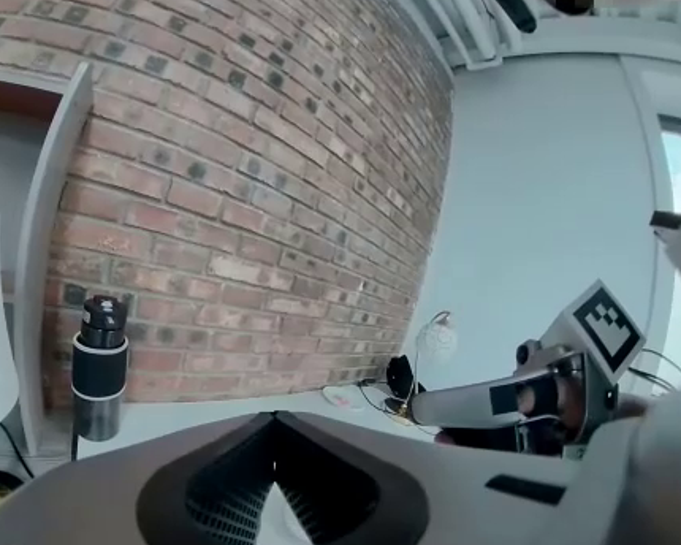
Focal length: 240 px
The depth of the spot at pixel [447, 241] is 125.5 cm.
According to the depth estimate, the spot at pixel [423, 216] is 115.1 cm from the camera.
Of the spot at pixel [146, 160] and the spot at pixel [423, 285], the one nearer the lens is the spot at pixel [146, 160].
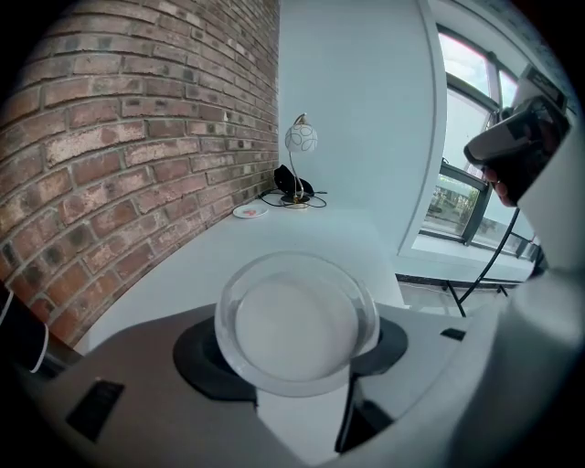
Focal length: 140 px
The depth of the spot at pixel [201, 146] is 36.0 cm.
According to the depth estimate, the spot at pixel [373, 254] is 35.9 cm from the camera.
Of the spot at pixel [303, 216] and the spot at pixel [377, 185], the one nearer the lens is the spot at pixel [303, 216].
